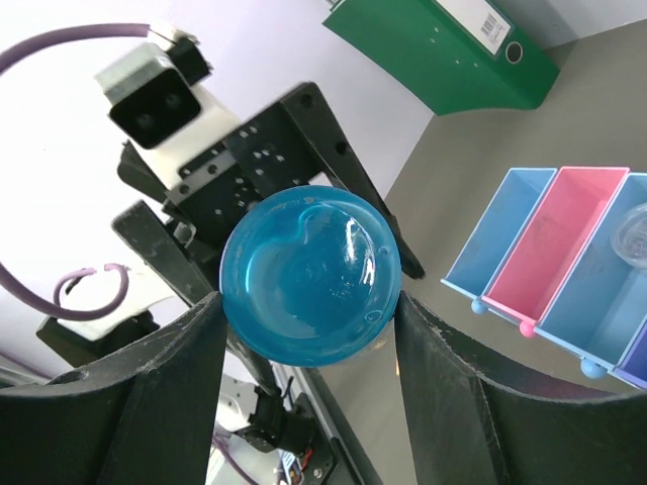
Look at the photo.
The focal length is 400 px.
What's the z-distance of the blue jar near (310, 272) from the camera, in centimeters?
14.0
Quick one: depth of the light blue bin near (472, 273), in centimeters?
50.2
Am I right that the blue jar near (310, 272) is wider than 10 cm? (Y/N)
N
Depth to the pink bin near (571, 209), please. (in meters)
0.432
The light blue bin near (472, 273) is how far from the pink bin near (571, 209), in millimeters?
133
